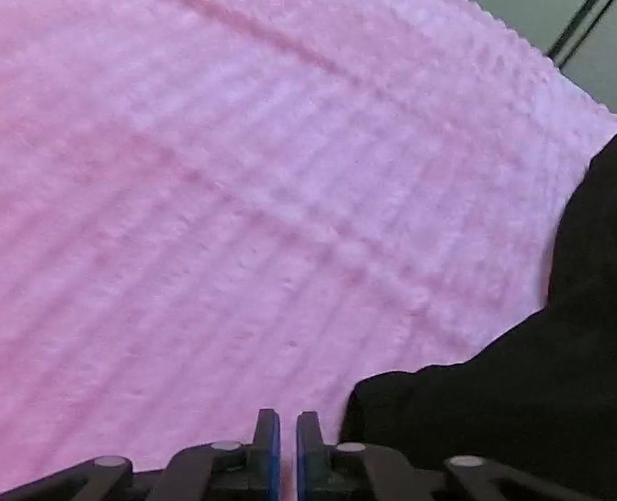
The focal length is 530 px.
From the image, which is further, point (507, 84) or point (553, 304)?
point (507, 84)

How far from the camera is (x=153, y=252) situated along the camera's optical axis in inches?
8.05

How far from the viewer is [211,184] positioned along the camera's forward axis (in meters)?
0.236

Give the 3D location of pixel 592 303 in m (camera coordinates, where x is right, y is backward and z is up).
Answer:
(0.141, -0.238, -0.024)

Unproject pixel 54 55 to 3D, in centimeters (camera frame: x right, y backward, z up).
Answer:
(-13.7, -25.4, 10.9)

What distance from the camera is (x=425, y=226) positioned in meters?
0.270

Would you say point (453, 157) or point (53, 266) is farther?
point (453, 157)

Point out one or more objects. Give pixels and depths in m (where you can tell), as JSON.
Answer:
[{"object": "pink ribbed bedcover", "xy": [88, 160], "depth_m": 0.220}, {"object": "black garment", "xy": [573, 401]}]

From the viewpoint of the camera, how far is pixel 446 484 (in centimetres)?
9.0

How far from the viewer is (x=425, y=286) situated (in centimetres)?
24.4

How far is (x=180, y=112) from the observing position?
258mm

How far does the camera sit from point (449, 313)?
240mm

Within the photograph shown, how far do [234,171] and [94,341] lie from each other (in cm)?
10.6

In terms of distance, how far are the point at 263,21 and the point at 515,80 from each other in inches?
9.16

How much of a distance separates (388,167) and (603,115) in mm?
347

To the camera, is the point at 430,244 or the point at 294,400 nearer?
the point at 294,400

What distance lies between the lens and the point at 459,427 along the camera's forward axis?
0.563ft

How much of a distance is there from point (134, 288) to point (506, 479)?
0.150m
